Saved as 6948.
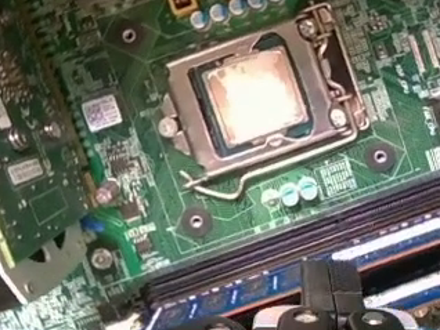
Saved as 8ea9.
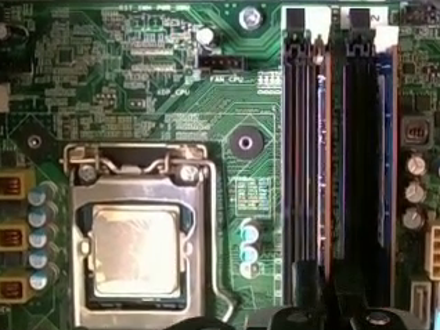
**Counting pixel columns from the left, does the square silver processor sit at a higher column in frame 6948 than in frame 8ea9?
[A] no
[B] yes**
B

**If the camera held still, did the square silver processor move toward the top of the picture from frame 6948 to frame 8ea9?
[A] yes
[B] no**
B

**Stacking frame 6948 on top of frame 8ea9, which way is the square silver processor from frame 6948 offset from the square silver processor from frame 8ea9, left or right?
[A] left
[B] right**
B

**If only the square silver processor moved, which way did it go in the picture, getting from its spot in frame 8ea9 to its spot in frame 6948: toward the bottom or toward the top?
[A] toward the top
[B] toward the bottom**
A

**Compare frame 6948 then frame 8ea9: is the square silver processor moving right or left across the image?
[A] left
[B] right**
A

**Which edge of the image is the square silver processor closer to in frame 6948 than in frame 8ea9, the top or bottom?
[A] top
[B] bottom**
A

